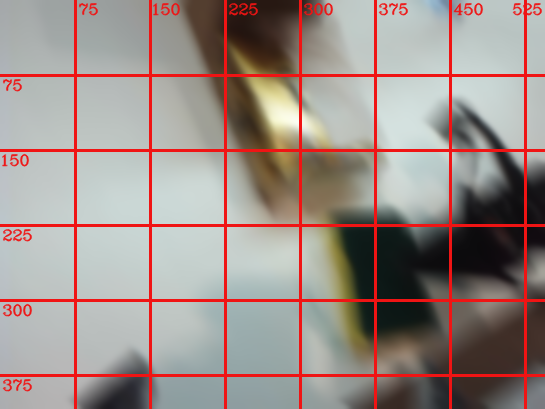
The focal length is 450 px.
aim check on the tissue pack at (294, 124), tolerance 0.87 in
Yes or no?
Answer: No.
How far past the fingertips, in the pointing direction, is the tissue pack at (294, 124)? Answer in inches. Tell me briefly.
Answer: Roughly 10.7 in.
